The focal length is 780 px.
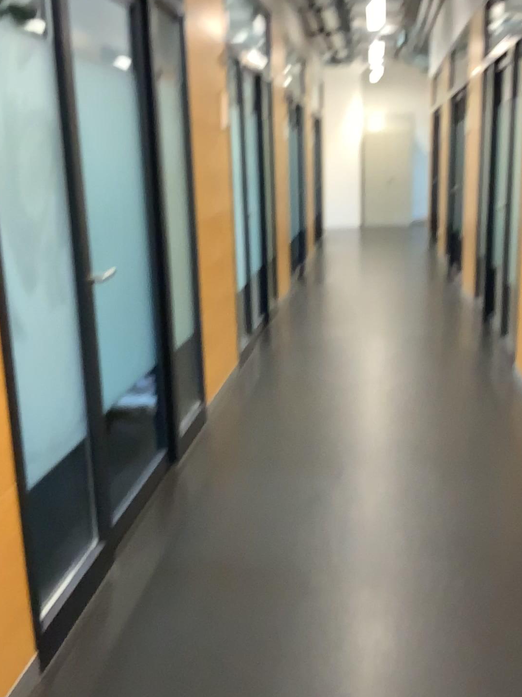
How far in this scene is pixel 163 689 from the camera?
209 cm

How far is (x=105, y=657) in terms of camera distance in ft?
7.37

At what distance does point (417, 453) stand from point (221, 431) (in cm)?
102

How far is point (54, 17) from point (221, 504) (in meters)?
1.89

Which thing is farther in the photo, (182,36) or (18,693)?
(182,36)

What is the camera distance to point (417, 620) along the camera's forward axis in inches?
93.3

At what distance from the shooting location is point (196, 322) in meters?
4.15

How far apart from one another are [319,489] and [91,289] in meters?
1.34

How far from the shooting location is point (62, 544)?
280 cm

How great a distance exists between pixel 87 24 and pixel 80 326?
84.1 inches

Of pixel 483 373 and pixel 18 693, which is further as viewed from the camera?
pixel 483 373

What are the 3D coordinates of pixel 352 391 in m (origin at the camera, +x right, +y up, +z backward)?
(0.55, -0.26, -4.65)

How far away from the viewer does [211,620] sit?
94.3 inches

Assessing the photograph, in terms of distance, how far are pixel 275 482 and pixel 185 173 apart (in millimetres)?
1652

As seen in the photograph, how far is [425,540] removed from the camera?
2845 mm

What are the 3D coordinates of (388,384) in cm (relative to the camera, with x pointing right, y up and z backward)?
(78, -22, -475)

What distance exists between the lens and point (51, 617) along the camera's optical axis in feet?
7.50

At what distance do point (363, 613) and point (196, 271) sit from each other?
2.20 m

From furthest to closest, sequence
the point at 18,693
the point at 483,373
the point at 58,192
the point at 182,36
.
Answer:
the point at 483,373 → the point at 182,36 → the point at 58,192 → the point at 18,693

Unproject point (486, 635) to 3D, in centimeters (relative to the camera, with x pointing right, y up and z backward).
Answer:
(66, -84, -229)

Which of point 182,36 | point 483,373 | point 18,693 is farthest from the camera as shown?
point 483,373

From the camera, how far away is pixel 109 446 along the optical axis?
3.88 meters
